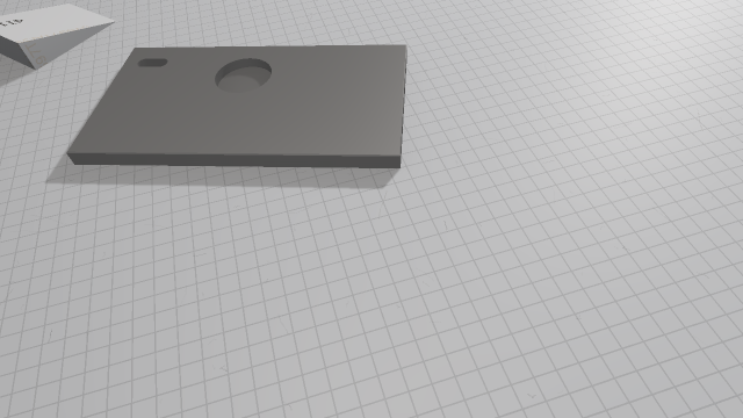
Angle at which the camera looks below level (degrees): 50
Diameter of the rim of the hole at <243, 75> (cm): 3
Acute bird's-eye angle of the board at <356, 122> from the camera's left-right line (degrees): 4
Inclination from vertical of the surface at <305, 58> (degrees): 90
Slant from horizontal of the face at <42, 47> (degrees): 90
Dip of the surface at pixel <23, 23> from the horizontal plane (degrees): 17
